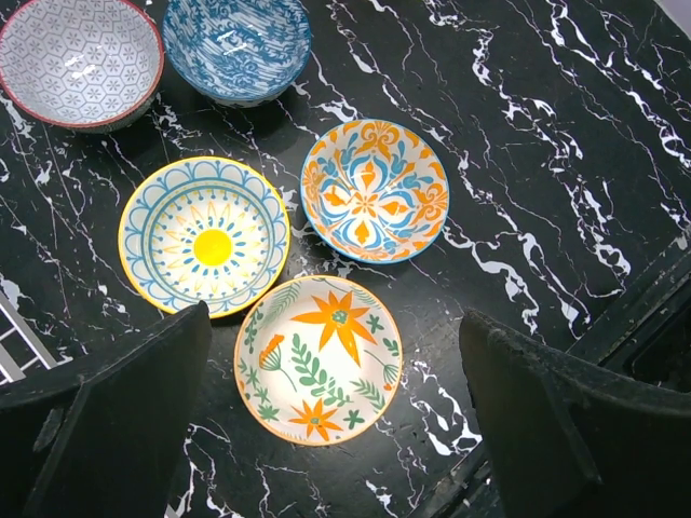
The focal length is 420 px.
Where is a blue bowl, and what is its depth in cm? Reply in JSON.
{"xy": [241, 51], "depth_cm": 38.7}
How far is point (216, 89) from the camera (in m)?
0.37
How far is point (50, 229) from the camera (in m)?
0.35
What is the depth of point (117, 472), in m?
0.09
